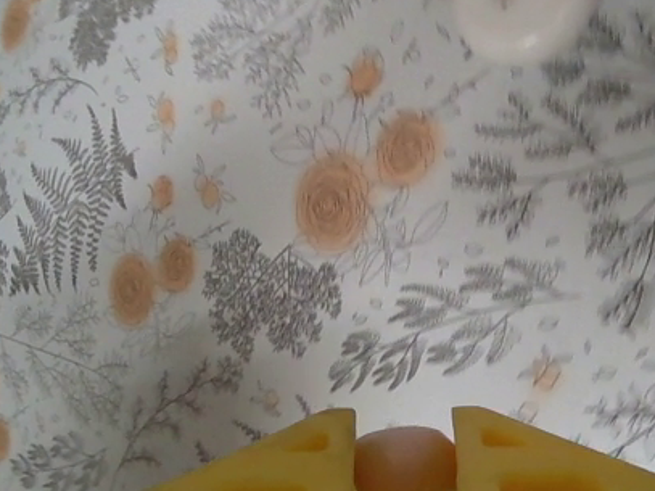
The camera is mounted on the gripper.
Q1. What distance is the earbud at pixel (403,475) from the camera at?
[a] 19mm [b] 87mm [c] 41mm
A1. b

Q2. Depth estimate for point (354,374), please.
[a] 408mm [b] 650mm [c] 256mm
A2. c

Q3. Can you tell how much farther the camera is from point (169,10) than from point (338,377)?
[a] 81mm [b] 136mm
A3. a

Q4. Depth check: which is nearer the camera, point (358,203) or point (530,363)?
[a] point (530,363) [b] point (358,203)
A4. a

Q5. From this vantage point, how far off is point (258,107)?
[a] 441mm [b] 657mm [c] 296mm [d] 978mm
A5. c

Q6. What distance is there between point (168,367) and the earbud at pixel (403,475)?
[a] 537mm [b] 265mm [c] 1088mm
A6. b

Q7. how far away is point (168,367) from the camera in this shot
[a] 334mm [b] 213mm
A7. a

